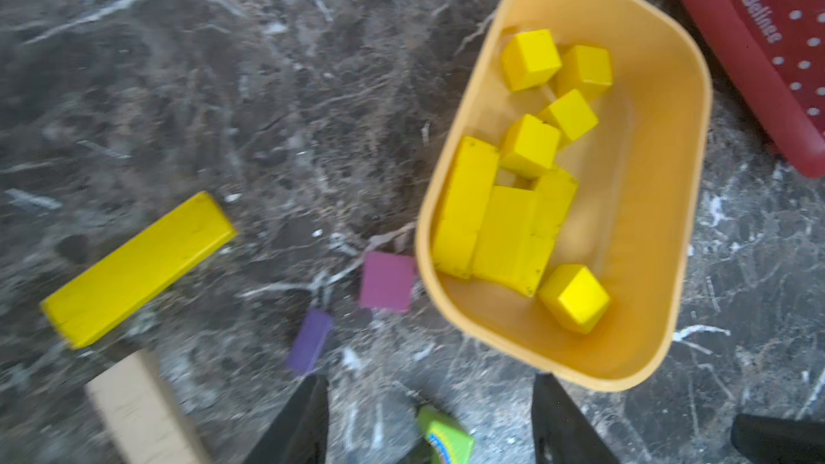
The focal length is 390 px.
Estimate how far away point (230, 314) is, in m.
0.230
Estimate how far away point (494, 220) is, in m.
0.262
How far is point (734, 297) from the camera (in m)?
0.321
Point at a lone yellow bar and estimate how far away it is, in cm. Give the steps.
Location: (139, 269)
Edges: (122, 246), (156, 295)
Apparent span = sqrt((156 - 122)**2 + (295 - 246)**2) = 60 px
Actual span ~ 3.2 cm
Depth = focal length * actual span / apparent span = 390 * 3.2 / 60 = 20.8 cm
